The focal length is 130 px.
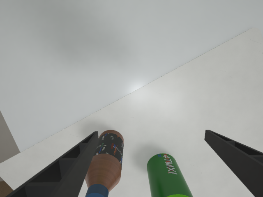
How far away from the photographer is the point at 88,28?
0.801 ft

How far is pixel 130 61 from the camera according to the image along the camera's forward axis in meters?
0.260

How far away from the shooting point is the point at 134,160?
0.315 meters

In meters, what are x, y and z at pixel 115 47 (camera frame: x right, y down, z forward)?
(-0.032, -0.101, 0.253)

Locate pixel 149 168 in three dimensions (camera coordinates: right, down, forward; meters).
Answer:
(0.041, 0.159, 0.289)

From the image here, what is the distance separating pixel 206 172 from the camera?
0.324 metres

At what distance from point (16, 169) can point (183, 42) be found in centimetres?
49.0

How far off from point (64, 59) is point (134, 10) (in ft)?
0.547

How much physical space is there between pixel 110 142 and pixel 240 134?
300mm

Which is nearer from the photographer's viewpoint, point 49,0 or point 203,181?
point 49,0

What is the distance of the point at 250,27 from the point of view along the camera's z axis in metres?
0.246

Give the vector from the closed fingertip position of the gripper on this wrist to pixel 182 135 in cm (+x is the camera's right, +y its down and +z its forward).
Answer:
(10.3, 5.6, 19.4)

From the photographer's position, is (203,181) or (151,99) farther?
(203,181)

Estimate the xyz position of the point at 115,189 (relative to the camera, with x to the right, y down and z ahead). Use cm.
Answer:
(-4.3, 23.9, 33.5)

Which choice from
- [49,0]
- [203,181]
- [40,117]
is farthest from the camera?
[203,181]

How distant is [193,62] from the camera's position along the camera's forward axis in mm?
259

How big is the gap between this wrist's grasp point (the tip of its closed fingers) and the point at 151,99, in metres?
0.177

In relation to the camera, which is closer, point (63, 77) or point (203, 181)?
point (63, 77)

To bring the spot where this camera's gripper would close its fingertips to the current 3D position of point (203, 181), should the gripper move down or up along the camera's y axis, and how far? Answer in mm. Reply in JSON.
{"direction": "down", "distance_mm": 185}

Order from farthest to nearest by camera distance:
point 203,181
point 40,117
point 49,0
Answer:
point 203,181 → point 40,117 → point 49,0

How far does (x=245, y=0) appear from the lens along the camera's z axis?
0.235 m

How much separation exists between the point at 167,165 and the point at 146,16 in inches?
11.80

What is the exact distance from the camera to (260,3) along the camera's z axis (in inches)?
9.29

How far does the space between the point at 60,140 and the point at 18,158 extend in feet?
0.392

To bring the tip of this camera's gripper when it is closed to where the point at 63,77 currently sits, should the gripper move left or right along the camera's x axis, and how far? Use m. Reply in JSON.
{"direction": "left", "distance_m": 0.159}

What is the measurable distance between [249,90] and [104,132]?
33.0 cm

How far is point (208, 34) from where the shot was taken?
0.248 meters
